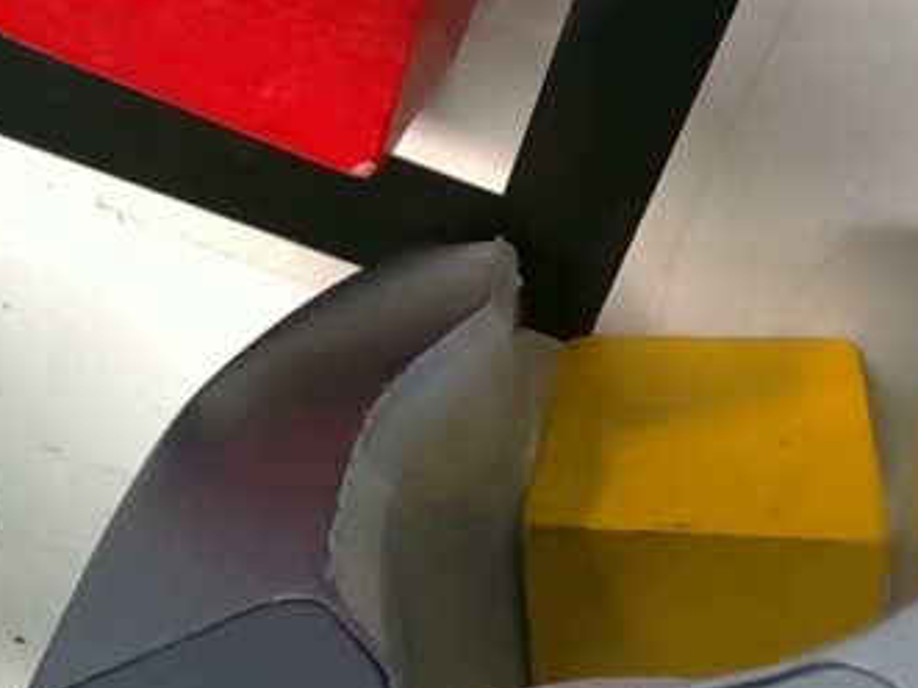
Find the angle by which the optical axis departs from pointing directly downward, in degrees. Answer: 34
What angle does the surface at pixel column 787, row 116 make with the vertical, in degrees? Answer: 90
